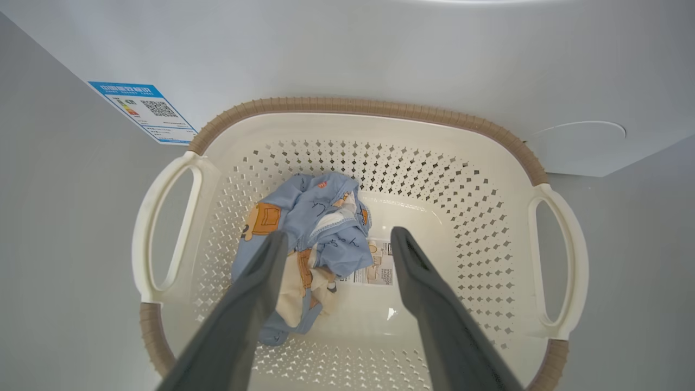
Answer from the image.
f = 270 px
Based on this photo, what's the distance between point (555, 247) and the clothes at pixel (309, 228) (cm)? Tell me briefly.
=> Around 29.9 centimeters, point to point.
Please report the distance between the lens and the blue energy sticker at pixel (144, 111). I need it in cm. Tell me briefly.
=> Estimated at 25.6 centimeters.
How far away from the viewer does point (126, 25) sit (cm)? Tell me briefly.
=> The camera is 16.4 centimeters from point (126, 25).
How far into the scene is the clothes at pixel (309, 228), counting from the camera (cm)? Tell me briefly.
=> The camera is 25.5 centimeters from the clothes at pixel (309, 228).
